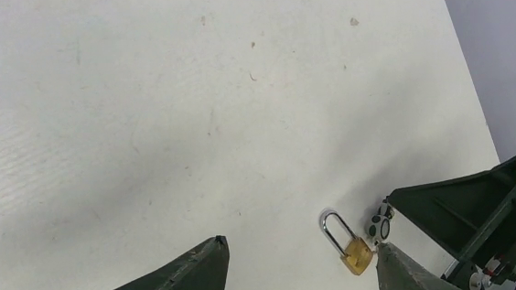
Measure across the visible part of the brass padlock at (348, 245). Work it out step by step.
True span ~ 7.3 cm
Edge pixels: (323, 213), (366, 267)
Apparent span = sqrt((366 - 323)**2 + (267 - 213)**2) = 69 px
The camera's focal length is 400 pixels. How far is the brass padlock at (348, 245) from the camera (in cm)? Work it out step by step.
Distance from the camera = focal length * true span / apparent span = 400 * 7.3 / 69 = 42.3 cm
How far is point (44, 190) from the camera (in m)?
0.248
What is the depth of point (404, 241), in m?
0.460
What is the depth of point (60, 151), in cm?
25.4
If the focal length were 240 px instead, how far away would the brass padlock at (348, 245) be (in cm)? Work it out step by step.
Distance from the camera = focal length * true span / apparent span = 240 * 7.3 / 69 = 25.4 cm
